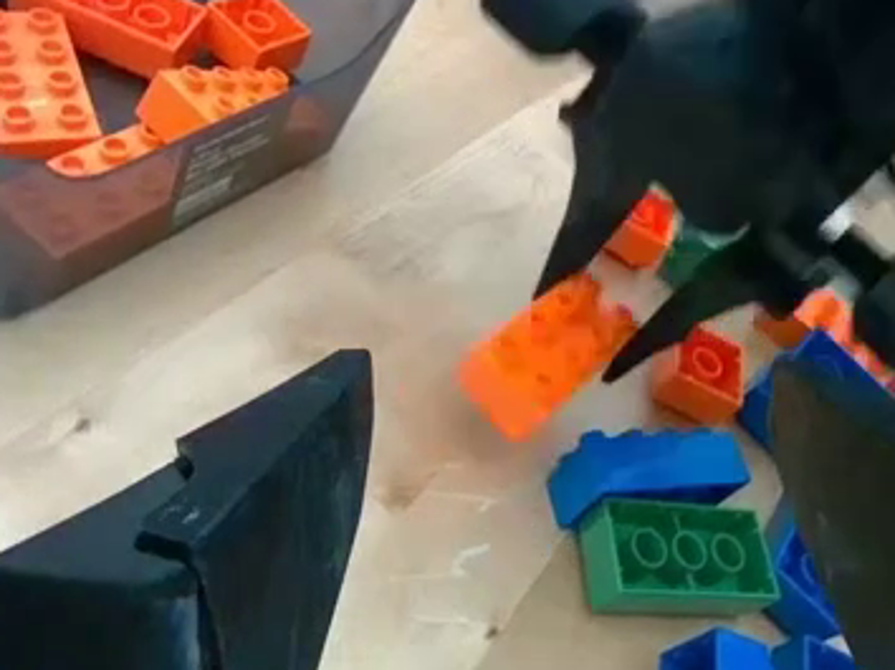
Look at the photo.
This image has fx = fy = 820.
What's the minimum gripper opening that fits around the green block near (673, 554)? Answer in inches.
Approx. 1.4 in
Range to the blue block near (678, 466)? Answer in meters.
Approx. 0.284 m
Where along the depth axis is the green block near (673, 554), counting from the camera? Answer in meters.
Approx. 0.276 m
